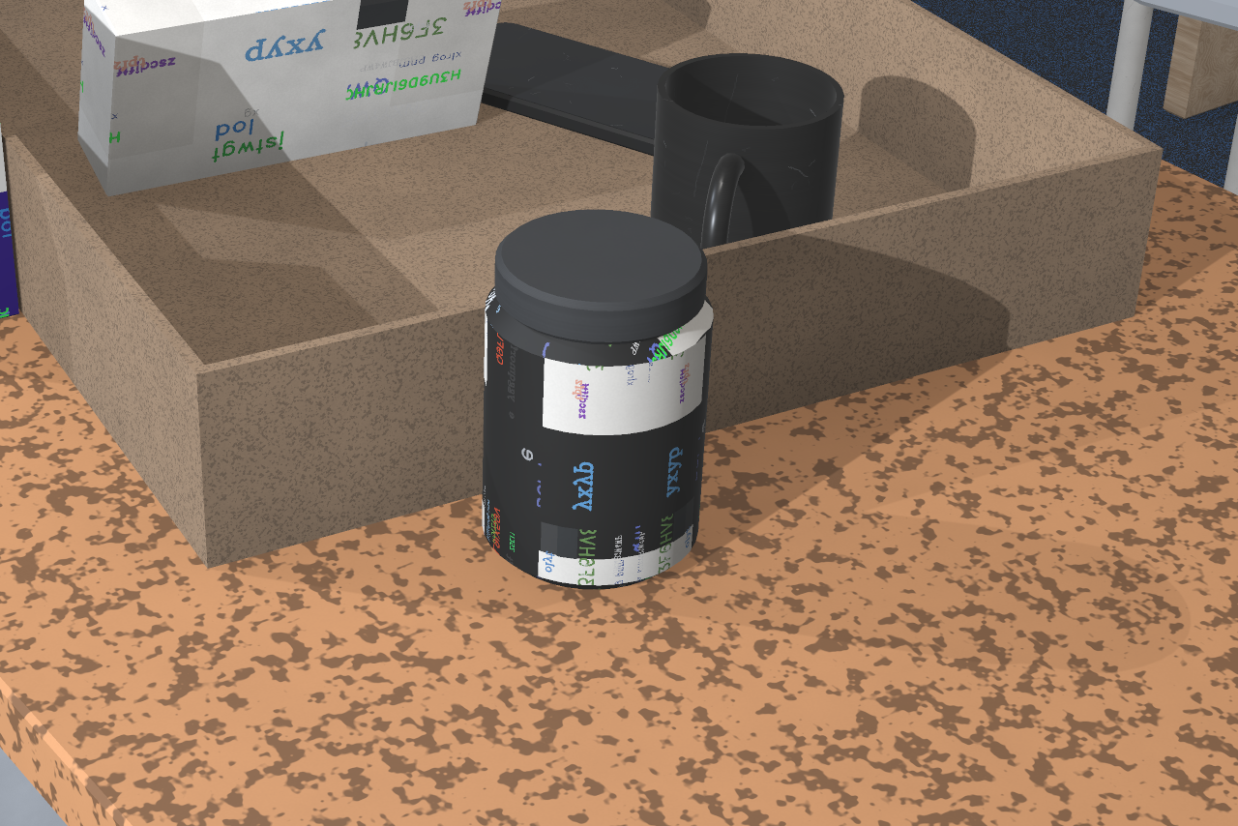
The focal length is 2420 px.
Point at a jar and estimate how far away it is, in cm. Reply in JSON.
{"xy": [595, 398], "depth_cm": 75.9}
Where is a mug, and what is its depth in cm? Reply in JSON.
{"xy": [744, 162], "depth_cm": 92.7}
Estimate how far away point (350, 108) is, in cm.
106.1
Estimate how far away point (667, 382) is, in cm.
76.4
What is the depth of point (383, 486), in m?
0.827
